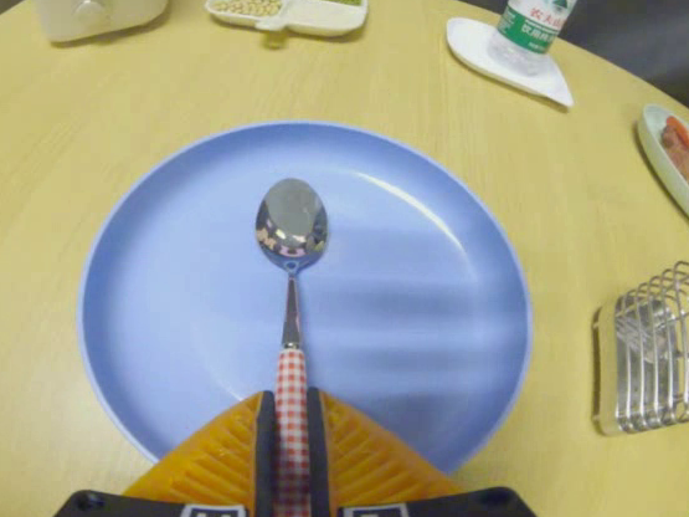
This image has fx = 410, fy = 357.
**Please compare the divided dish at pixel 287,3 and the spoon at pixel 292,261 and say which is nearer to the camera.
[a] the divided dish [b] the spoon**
b

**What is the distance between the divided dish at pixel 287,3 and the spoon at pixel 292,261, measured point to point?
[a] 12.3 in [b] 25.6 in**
a

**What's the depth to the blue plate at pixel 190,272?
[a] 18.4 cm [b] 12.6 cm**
a

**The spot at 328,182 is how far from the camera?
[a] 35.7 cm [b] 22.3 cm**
b

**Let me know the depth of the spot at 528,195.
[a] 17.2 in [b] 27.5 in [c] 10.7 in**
c

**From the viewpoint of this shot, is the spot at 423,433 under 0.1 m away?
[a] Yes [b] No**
b

